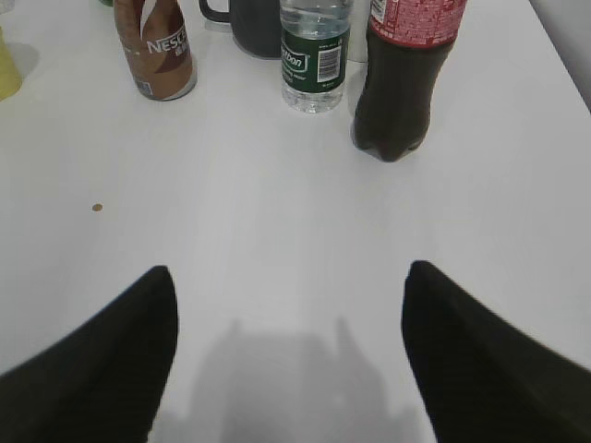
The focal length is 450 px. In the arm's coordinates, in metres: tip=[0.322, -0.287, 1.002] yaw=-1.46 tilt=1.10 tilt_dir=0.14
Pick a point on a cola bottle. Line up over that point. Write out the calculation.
Cola bottle: at (406, 74)
Where the gripper would land: (307, 433)
Offset right in the picture ≈ 0.074 m
Offset up in the picture ≈ 0.195 m
Picture right, in the arm's axes = (cos(yaw), sin(yaw)) = (cos(-1.46), sin(-1.46)) = (0.111, -0.994)
Picture up, in the arm's axes = (-sin(yaw), cos(yaw)) = (0.994, 0.111)
Move = offset right * picture right + offset up * picture up = 0.074 * (0.111, -0.994) + 0.195 * (0.994, 0.111) = (0.202, -0.052) m
Goal = tip + move = (0.322, -0.287) + (0.202, -0.052) = (0.524, -0.339) m
Length of the move = sqrt(0.202^2 + (-0.052)^2) = 0.209 m
Lined up before the move (within 0.02 m)? 0.209 >= 0.02, so no
